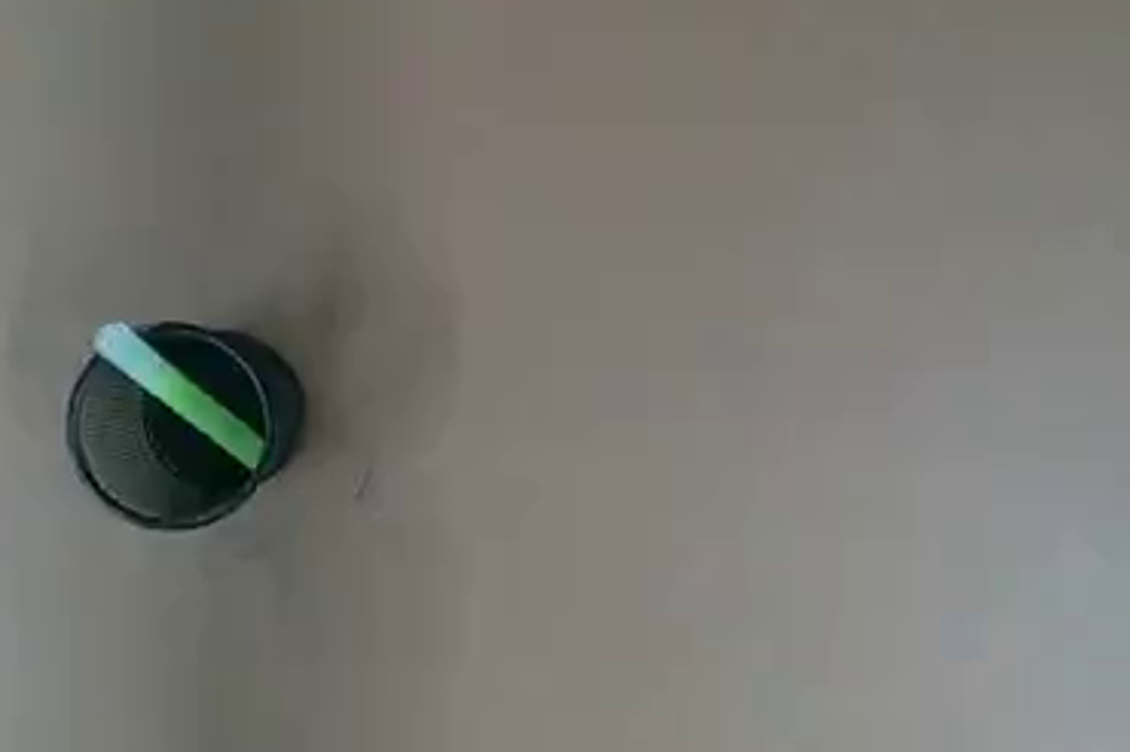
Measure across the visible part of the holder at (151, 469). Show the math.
Actual size ≈ 10.6 cm
Opposite edges: (68, 426), (300, 426)
Apparent size = 300 − 68 = 232 px
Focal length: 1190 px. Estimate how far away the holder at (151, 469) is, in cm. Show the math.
Depth = focal length × actual size ÷ apparent size = 1190 × 10.6 ÷ 232 = 54.4 cm
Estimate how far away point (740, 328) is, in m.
0.607
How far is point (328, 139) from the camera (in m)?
0.604
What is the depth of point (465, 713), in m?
0.611
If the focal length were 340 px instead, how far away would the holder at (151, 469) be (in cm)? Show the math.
Depth = focal length × actual size ÷ apparent size = 340 × 10.6 ÷ 232 = 15.5 cm
